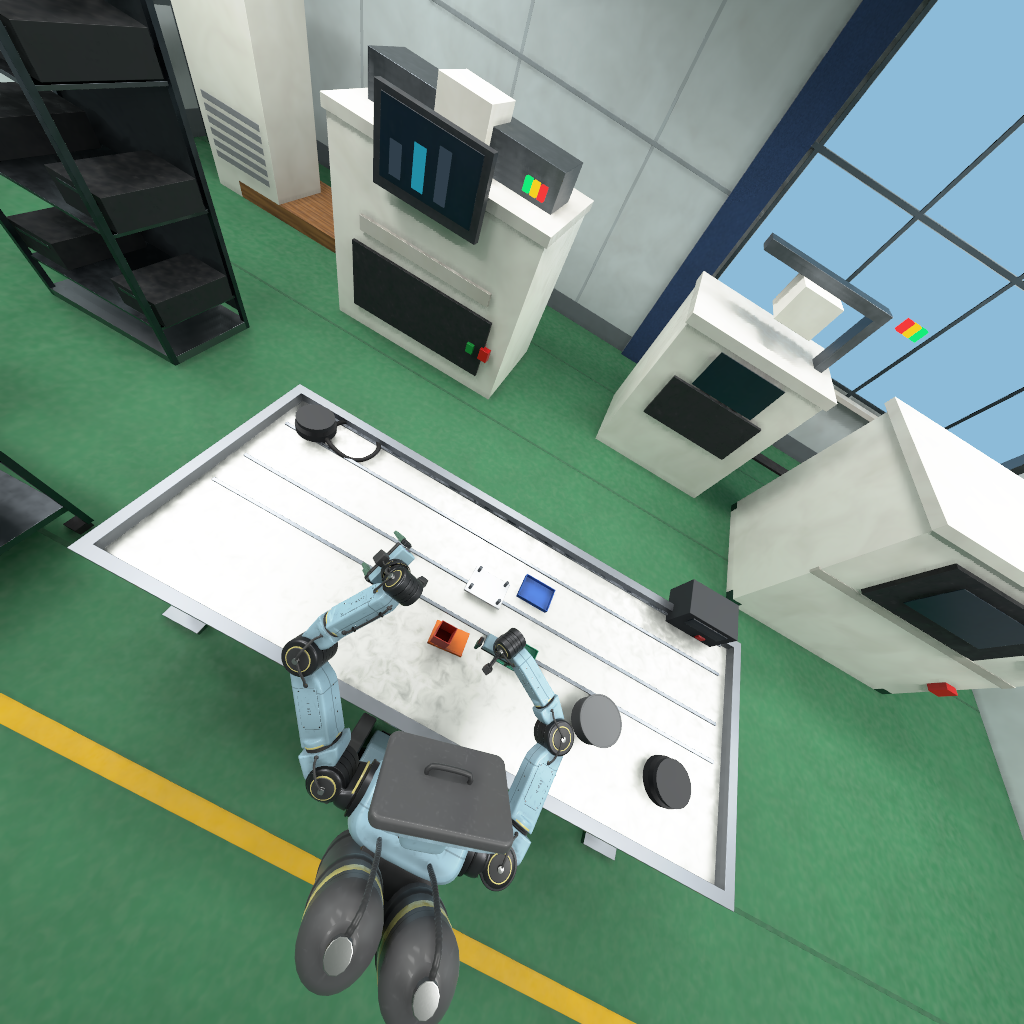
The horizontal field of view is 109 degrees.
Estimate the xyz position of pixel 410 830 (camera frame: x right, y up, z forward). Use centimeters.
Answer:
(-17.9, -56.2, 63.7)

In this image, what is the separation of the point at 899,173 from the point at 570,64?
2823mm

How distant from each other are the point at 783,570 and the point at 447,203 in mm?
3504

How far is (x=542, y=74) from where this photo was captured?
321.5 cm

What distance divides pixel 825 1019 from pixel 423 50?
7684 mm

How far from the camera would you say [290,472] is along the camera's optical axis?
1.621 m

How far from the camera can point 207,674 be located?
1.809 meters

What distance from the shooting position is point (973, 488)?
90.15 inches

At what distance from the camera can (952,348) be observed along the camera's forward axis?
3.436 meters

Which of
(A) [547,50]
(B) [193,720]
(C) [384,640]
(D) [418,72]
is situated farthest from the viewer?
(A) [547,50]

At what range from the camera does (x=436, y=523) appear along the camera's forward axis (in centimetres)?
173.7

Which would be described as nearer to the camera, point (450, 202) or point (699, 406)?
point (450, 202)

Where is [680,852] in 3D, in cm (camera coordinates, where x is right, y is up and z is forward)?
(65.4, -132.2, 140.1)

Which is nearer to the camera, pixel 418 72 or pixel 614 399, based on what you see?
pixel 418 72

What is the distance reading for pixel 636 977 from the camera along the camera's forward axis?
178.9cm

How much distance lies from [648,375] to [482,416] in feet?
4.791

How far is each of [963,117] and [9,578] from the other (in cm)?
648.8

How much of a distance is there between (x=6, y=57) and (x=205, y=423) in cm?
155.2

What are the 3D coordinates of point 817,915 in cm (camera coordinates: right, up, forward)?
(186.1, -245.9, 219.8)

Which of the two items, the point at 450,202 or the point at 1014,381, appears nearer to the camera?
the point at 450,202

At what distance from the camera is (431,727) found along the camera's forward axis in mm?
1330

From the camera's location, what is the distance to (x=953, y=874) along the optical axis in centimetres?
263.2

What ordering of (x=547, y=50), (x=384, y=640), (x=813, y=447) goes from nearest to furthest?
(x=384, y=640) < (x=547, y=50) < (x=813, y=447)
